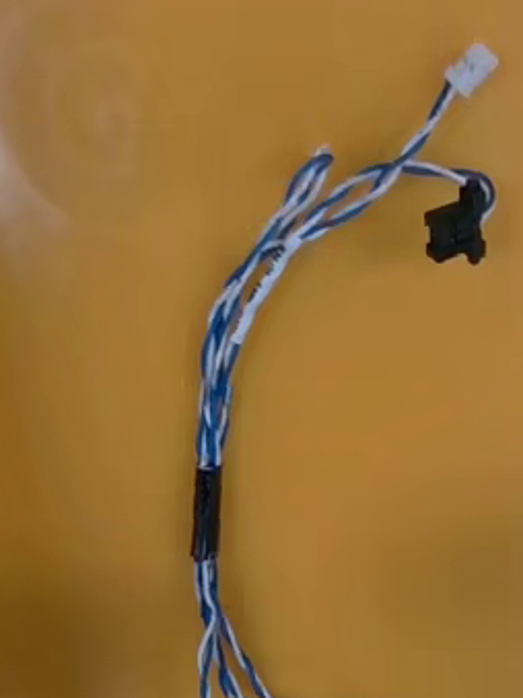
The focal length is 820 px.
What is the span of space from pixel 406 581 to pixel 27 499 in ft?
0.264

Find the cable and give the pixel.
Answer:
(204, 511)

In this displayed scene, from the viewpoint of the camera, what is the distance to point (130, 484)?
0.167 metres

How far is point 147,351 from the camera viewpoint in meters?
0.161

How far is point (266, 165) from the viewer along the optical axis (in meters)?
0.151

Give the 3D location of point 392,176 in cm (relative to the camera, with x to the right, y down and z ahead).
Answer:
(2.3, -3.0, 14.3)

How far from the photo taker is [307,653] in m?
0.174

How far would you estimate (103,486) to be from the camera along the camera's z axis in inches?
6.61

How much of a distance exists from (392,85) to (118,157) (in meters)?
0.051

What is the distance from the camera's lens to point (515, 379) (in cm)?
15.6

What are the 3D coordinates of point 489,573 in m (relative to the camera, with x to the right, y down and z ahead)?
(0.048, 0.047, 0.166)

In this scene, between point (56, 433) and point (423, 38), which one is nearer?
point (423, 38)

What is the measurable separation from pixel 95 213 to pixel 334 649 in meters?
0.103

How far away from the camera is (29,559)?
173 mm

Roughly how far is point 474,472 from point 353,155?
67 mm

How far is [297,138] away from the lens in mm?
150
